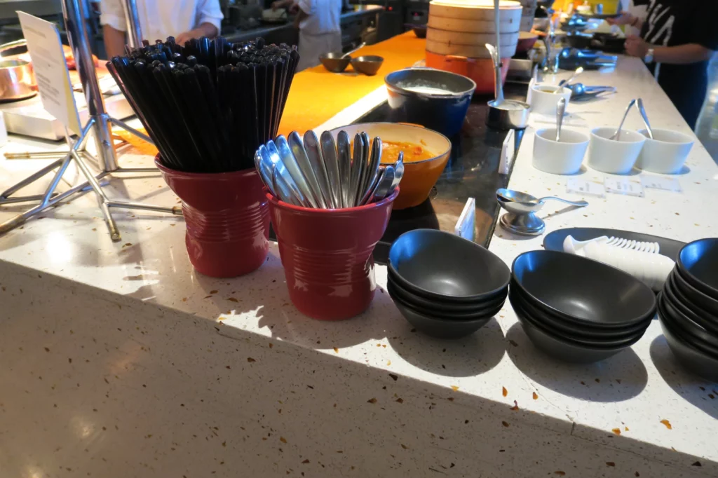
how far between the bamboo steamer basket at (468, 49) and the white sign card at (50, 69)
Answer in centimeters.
It's about 93.1 cm.
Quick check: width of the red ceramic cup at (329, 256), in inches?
The red ceramic cup at (329, 256): about 4.6 in.
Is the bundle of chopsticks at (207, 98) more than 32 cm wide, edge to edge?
No
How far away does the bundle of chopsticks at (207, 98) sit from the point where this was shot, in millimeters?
About 611 mm.
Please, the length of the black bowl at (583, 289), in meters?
Best guess, 0.169 m.
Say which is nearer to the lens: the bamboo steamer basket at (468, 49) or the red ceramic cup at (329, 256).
The red ceramic cup is closest.
